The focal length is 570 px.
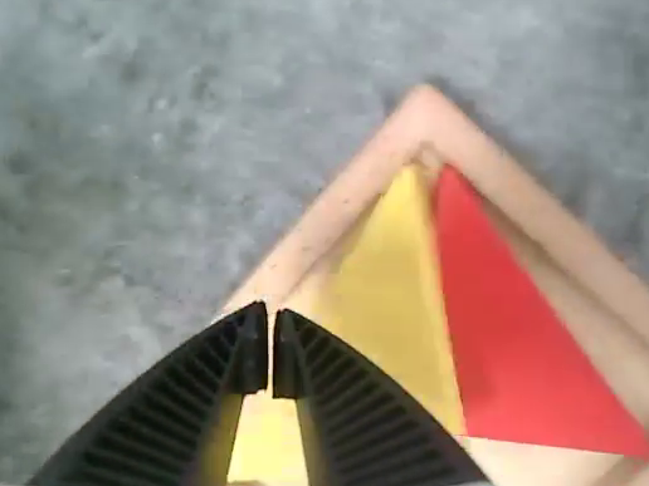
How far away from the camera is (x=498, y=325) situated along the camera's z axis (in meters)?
0.14

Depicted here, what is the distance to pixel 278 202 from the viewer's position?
14.8 cm

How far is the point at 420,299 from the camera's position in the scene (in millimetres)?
133

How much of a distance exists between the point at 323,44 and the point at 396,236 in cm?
5.0

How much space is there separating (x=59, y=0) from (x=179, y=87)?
0.04 meters

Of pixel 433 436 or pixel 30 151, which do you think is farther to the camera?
pixel 30 151

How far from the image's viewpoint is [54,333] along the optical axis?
0.16m

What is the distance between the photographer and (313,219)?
0.14m

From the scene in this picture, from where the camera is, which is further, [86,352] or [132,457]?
[86,352]

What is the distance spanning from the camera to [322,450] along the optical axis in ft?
0.29

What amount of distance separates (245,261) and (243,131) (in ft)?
0.11

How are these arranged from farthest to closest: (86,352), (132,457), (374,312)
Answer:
(86,352) → (374,312) → (132,457)

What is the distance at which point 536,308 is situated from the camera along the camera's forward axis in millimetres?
144

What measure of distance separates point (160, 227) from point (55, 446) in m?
0.07

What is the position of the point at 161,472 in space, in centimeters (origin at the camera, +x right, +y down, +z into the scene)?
(-2.3, 3.2, 8.1)

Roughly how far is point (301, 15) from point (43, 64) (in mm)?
66

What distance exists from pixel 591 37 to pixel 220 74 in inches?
3.53

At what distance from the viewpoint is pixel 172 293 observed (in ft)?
0.51

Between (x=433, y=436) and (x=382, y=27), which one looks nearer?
(x=433, y=436)

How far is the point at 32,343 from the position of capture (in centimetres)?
15.7

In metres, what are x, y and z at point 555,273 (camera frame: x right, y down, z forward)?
(0.058, 0.007, 0.147)

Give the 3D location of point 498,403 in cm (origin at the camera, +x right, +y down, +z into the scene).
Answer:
(4.4, 4.1, 14.9)

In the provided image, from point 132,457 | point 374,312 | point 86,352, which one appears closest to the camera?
point 132,457
